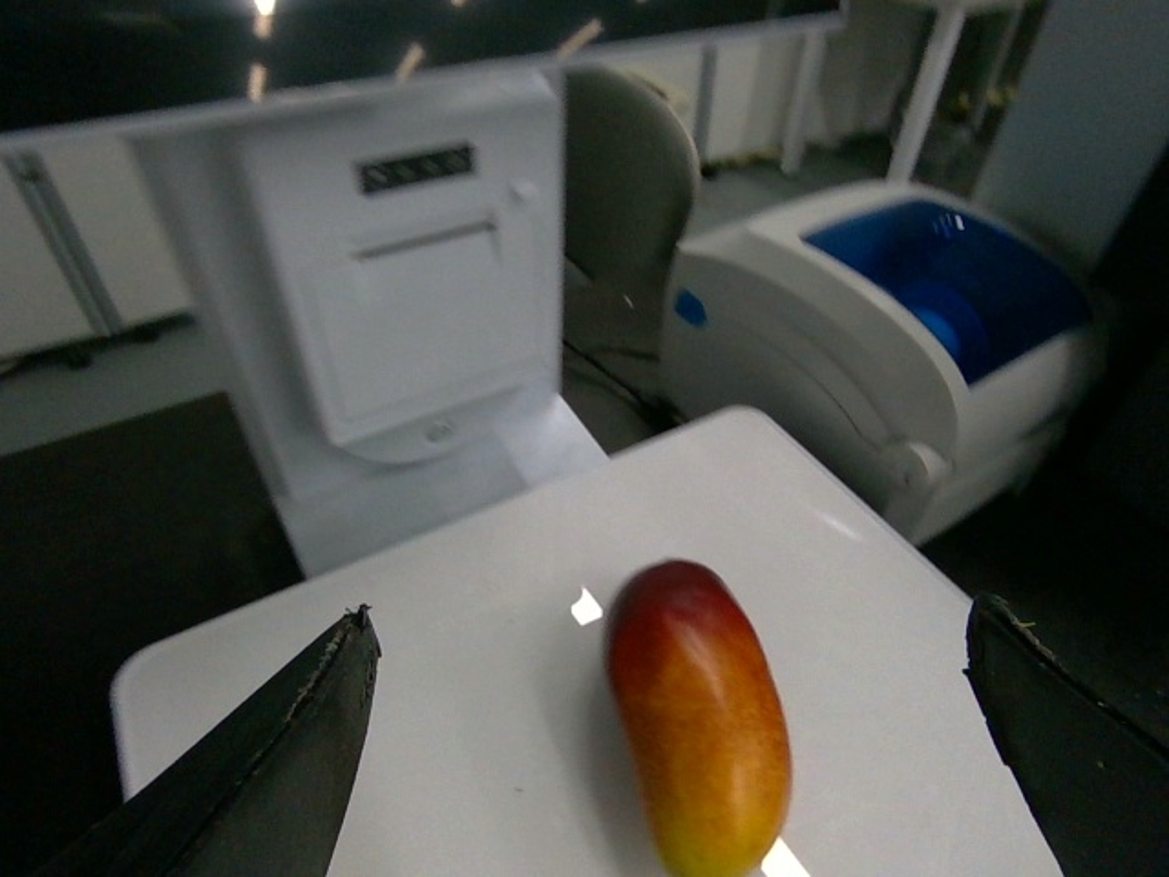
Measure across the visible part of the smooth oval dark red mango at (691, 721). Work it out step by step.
Actual size ≈ 5.4 cm
Edge pixels: (629, 739), (777, 698)
Size in pixels = √((777 − 629)² + (739 − 698)²) = 154 px
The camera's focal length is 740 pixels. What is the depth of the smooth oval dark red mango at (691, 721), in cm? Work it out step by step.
Depth = focal length × actual size ÷ size in pixels = 740 × 5.4 ÷ 154 = 25.9 cm
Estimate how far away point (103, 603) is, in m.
0.412
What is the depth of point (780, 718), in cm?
26.0
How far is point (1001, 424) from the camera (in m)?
0.402
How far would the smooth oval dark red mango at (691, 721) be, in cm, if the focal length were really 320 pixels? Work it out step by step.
Depth = focal length × actual size ÷ size in pixels = 320 × 5.4 ÷ 154 = 11.2 cm
